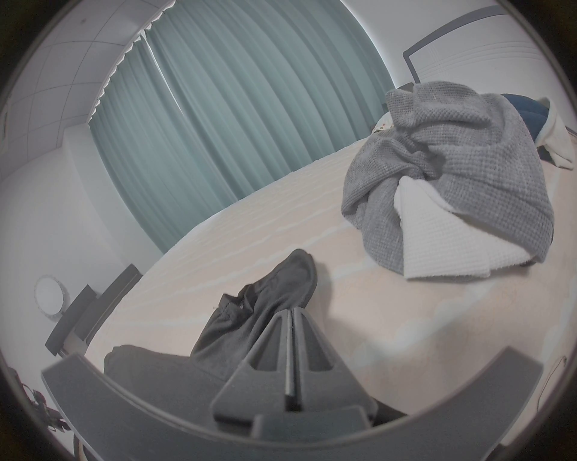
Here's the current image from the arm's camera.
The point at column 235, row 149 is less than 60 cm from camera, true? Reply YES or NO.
NO
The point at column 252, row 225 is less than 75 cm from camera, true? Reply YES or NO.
YES
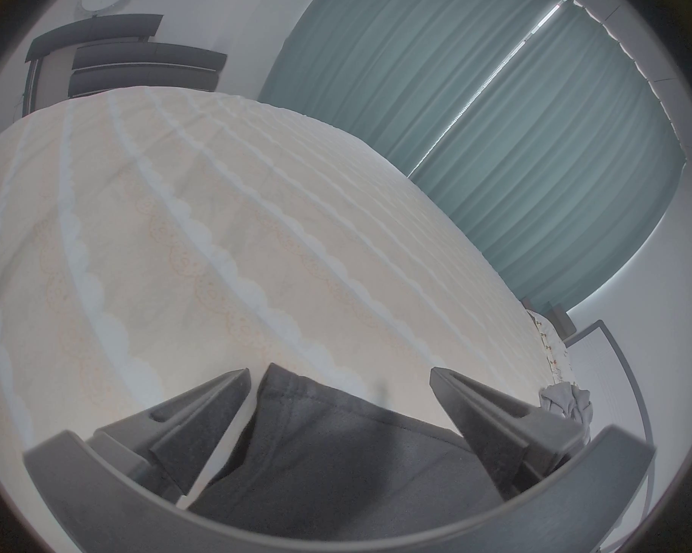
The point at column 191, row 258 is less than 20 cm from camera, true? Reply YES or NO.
YES
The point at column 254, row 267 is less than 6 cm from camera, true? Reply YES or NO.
NO
